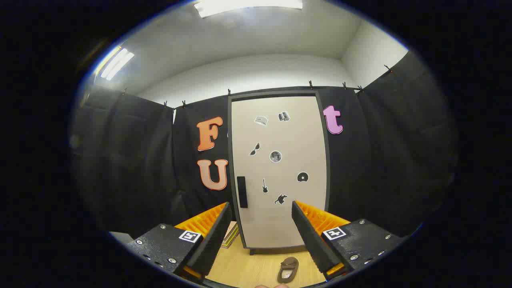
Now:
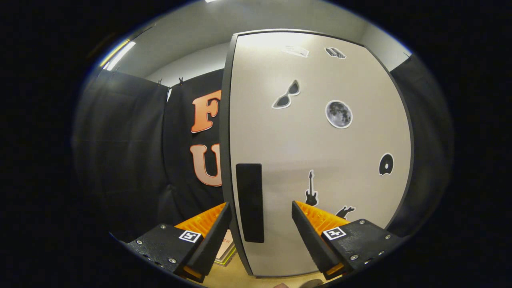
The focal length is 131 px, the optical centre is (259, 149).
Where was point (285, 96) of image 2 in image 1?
[254, 150]
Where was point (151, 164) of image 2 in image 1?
[165, 174]
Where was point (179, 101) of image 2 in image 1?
[184, 123]
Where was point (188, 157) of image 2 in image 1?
[195, 168]
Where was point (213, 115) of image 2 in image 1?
[214, 137]
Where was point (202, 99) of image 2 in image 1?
[204, 123]
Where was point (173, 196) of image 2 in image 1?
[183, 199]
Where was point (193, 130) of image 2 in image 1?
[199, 149]
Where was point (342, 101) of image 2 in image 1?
[278, 151]
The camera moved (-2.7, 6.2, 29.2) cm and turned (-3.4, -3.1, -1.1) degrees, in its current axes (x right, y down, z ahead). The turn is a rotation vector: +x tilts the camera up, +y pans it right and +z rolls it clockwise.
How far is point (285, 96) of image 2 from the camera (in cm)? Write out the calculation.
Match in image 1: (254, 150)
Lens distortion: too large to triangulate
Depth ≈ 16.4 cm
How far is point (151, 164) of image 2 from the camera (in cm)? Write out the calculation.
Match in image 1: (165, 174)
Lens distortion: too large to triangulate
Depth ≈ 67.5 cm
